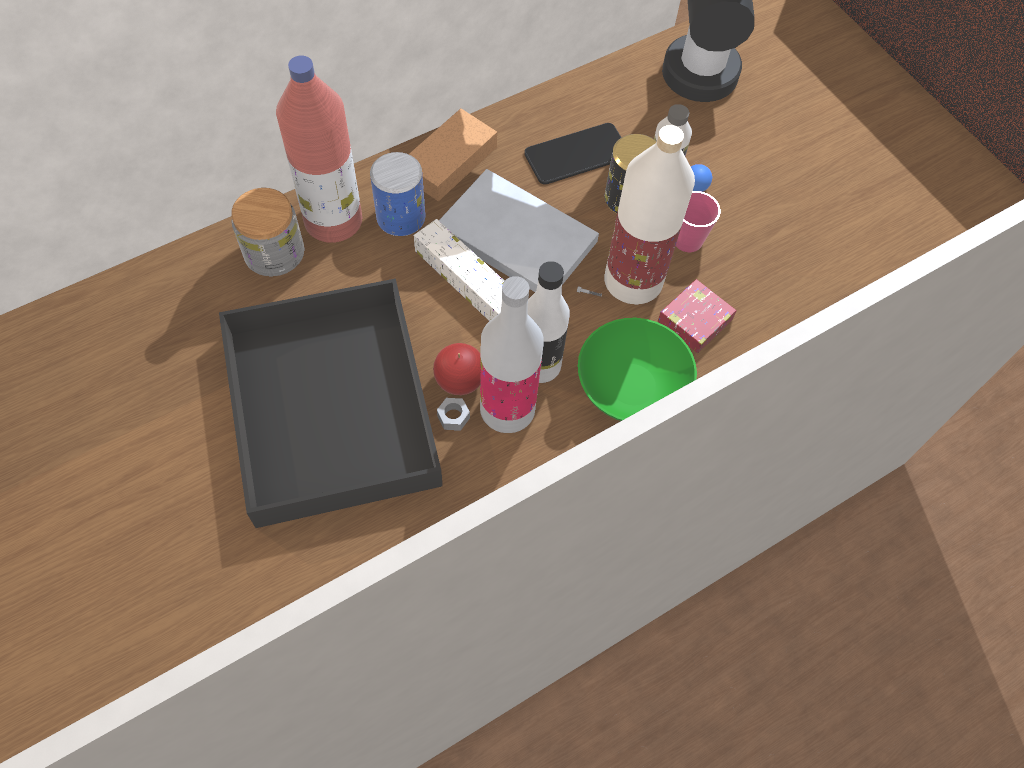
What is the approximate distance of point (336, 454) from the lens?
129.3cm

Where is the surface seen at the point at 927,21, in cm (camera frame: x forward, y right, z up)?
(157.1, 67.1, 58.5)

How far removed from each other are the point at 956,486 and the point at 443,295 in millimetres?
1398

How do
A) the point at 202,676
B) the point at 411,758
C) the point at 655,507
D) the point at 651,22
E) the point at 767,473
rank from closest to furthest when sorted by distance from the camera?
1. the point at 202,676
2. the point at 655,507
3. the point at 767,473
4. the point at 411,758
5. the point at 651,22

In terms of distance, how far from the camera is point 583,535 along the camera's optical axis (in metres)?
1.08

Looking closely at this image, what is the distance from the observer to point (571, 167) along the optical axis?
1525mm

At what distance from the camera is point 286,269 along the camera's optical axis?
141.2 centimetres

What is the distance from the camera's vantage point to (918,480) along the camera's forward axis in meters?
2.20

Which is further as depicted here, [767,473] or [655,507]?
[767,473]

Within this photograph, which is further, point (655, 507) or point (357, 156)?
point (357, 156)

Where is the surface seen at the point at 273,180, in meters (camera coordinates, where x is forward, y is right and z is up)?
(1.920, -0.471, 0.402)

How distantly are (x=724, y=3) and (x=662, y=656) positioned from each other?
4.116 ft

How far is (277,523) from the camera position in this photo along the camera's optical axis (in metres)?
1.25

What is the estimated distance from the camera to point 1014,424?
2.27 m

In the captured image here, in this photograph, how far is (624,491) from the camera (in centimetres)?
102.3

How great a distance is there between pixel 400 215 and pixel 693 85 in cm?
54.2

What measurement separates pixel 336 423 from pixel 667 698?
1028mm
